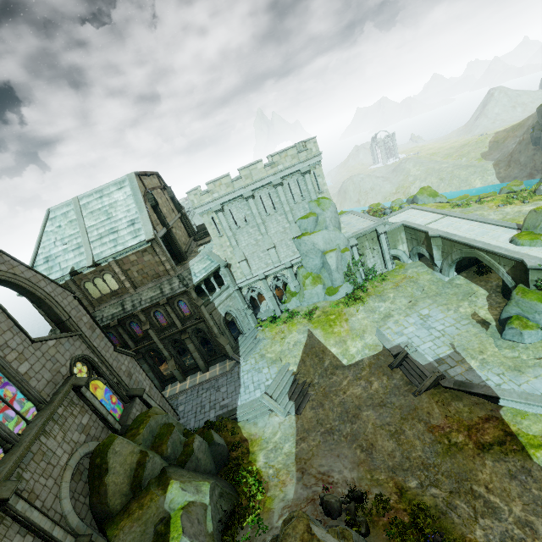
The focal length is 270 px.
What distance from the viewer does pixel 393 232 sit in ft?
103

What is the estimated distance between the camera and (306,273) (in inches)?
1209

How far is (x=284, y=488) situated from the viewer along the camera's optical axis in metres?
16.2

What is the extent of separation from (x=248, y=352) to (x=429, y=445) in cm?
1755

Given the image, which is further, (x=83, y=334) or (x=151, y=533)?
(x=83, y=334)

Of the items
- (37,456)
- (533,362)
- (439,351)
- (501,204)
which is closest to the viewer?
(37,456)

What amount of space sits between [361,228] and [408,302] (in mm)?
9836

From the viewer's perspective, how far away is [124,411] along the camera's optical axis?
1895 cm

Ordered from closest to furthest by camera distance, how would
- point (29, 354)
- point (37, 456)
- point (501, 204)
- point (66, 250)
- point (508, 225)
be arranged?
point (37, 456), point (29, 354), point (508, 225), point (66, 250), point (501, 204)

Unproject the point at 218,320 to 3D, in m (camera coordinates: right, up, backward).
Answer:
(-5.49, -5.22, -28.56)

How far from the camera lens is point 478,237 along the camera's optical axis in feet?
75.8

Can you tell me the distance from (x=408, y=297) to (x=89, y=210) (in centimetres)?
3230

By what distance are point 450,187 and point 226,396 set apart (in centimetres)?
7141

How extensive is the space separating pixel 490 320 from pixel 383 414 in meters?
11.4

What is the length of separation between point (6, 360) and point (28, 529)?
7024 millimetres

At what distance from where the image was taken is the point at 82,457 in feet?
46.4

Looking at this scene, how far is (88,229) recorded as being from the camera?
25531 millimetres

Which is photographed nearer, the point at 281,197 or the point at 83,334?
the point at 83,334

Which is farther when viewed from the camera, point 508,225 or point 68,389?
point 508,225

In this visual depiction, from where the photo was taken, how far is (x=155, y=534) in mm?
12461

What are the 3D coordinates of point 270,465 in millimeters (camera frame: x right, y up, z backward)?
(-28, -13021, -18156)

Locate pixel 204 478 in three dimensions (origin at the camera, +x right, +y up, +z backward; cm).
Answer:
(-380, -1184, -1550)

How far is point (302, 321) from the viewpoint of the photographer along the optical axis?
1147 inches
